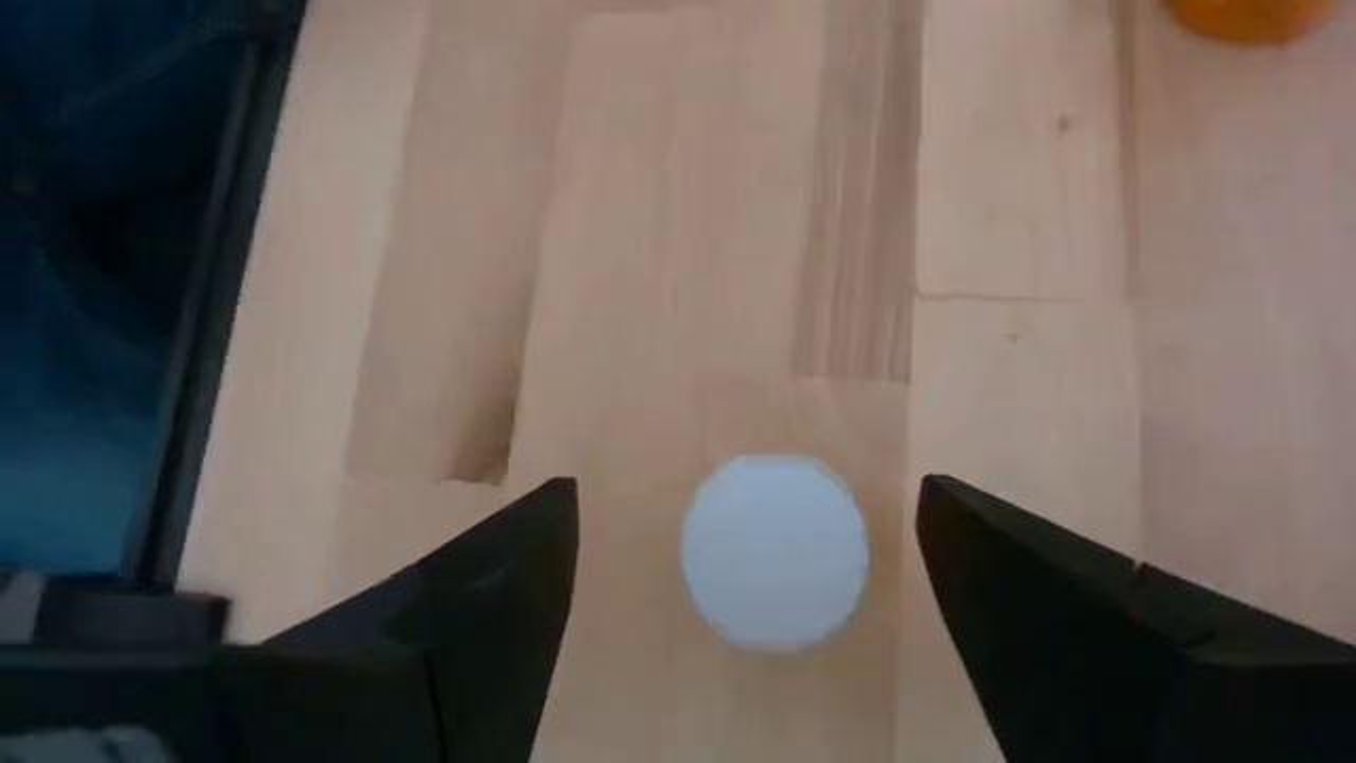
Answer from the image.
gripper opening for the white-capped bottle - 2.5 cm
